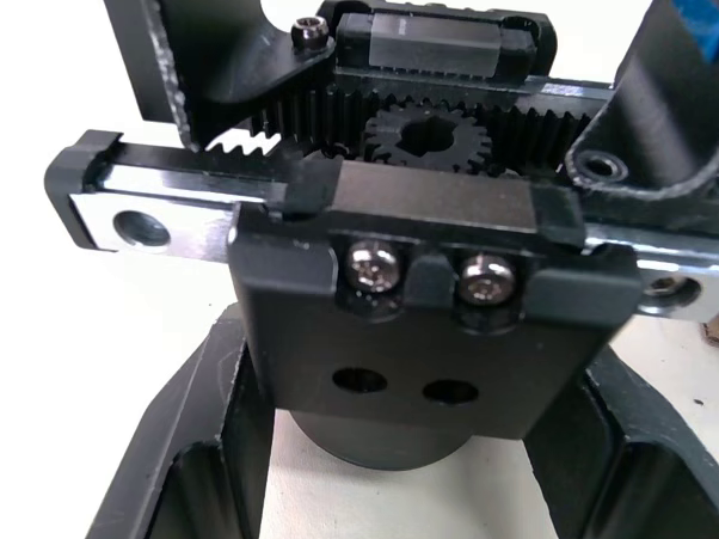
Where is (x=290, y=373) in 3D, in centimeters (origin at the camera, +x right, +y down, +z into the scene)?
(-0.9, 1.4, 6.1)

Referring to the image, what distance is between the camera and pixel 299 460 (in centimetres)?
9.8

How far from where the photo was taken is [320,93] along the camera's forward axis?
70 millimetres

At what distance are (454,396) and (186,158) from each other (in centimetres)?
4.7

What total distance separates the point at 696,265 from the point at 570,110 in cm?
2.8

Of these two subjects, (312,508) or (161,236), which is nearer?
(161,236)

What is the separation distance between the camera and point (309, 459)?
0.10 meters

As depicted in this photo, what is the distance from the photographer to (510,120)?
2.76 inches

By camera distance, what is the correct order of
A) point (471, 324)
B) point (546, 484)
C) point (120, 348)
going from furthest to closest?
point (120, 348) → point (546, 484) → point (471, 324)

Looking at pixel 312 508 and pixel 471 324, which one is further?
pixel 312 508

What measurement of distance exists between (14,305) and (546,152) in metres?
0.13

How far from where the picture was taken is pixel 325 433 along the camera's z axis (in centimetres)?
9.2

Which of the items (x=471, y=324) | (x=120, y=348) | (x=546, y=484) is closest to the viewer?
(x=471, y=324)

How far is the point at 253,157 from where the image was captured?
61 mm

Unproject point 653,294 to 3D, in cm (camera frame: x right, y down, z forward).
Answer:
(4.2, 0.4, 6.6)

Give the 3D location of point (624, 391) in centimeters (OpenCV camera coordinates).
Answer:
(3.7, 1.7, 6.5)

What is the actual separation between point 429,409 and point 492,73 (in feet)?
0.17

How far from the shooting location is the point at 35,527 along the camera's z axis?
3.36 inches

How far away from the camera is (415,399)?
0.06 meters

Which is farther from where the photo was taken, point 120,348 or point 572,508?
point 120,348

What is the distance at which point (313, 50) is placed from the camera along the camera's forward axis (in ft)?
0.22

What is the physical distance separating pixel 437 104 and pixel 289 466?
2.97 inches
